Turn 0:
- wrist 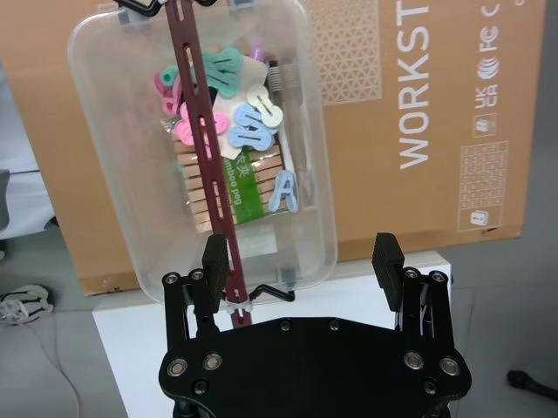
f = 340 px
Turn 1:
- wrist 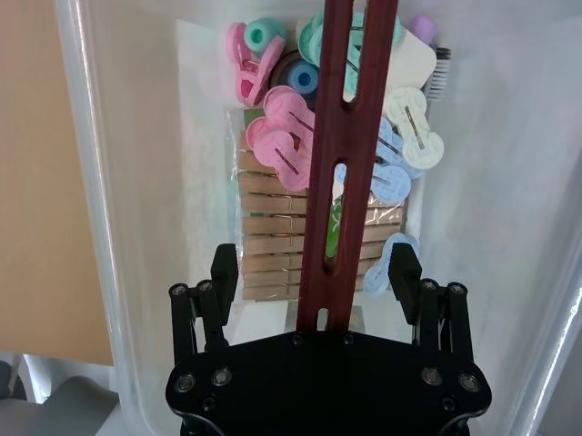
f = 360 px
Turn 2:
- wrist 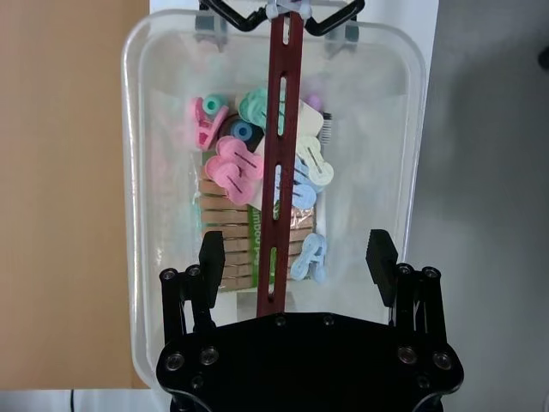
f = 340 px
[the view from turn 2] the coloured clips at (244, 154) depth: 330 millimeters
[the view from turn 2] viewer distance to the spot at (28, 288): 406 millimeters
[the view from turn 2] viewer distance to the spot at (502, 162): 1029 millimeters
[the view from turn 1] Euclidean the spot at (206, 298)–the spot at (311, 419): 68 millimeters
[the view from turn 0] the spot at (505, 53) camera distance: 418 millimeters
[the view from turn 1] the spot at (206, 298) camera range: 149 millimeters
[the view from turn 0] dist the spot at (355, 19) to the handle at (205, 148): 263 millimeters
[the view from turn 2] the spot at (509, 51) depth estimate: 934 millimeters
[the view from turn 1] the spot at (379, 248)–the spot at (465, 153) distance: 96 millimeters
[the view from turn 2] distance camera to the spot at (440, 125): 971 millimeters
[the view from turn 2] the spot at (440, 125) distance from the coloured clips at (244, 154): 843 millimeters
